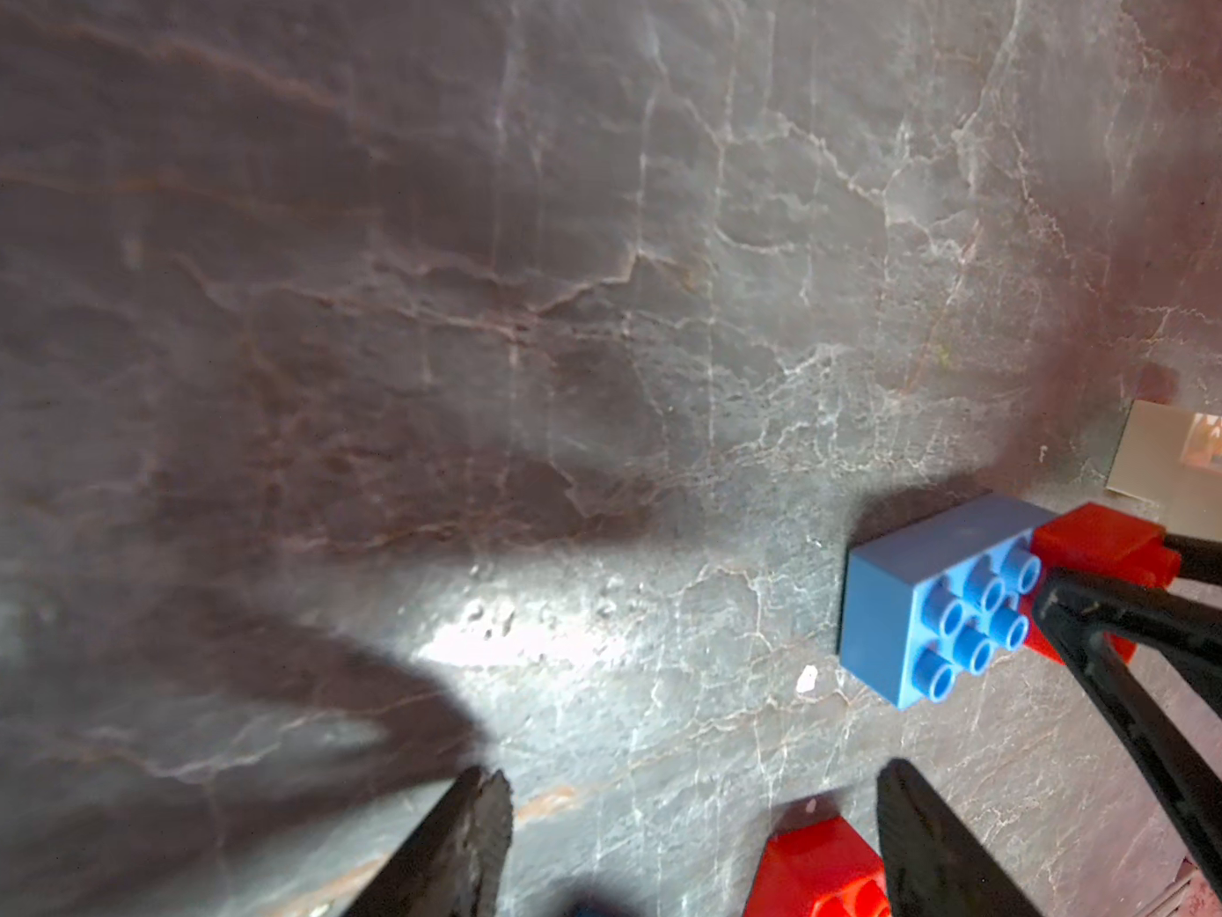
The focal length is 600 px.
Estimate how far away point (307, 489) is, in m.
0.078
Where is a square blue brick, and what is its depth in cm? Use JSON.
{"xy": [914, 568], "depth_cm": 13.6}
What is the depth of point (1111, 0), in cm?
14.3
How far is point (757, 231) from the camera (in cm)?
10.5
